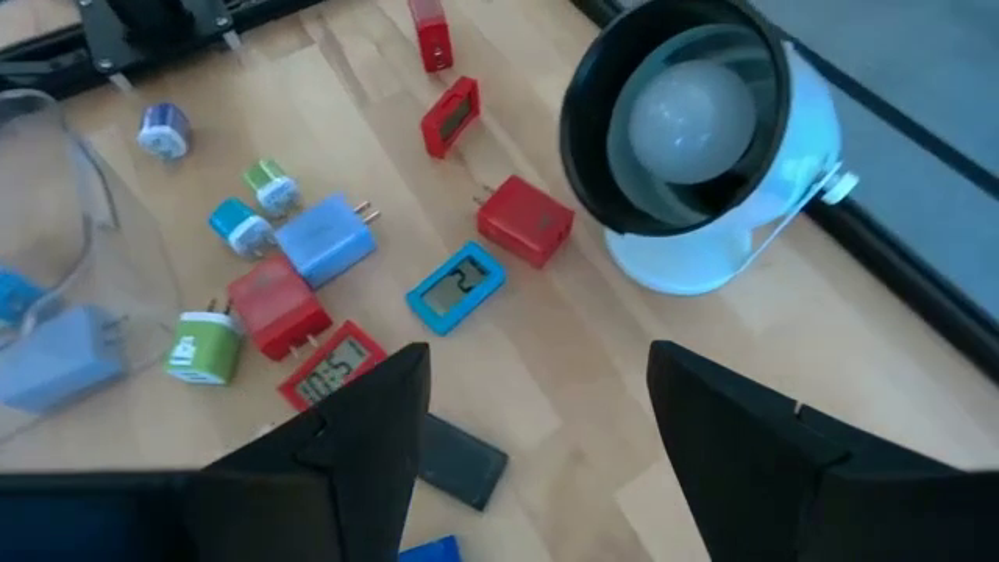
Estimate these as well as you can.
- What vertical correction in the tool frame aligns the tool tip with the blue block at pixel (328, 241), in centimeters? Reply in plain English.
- The TCP, moving up or down in the tool frame to center on the blue block at pixel (328, 241), needs to go 4 cm down.
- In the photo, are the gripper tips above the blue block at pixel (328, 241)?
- No.
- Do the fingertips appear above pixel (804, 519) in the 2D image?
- Yes.
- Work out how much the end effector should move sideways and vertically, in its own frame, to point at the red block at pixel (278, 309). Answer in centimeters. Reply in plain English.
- In the end effector's frame, pointing the fingers straight at the red block at pixel (278, 309) calls for a shift of 15 cm to the left and 8 cm down.
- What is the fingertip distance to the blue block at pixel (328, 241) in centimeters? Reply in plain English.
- Right now, the blue block at pixel (328, 241) is 28 cm from the gripper tips.
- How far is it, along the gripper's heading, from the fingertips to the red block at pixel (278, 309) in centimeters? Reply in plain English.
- For the fingertips to be even with the red block at pixel (278, 309), the arm must advance 21 cm.
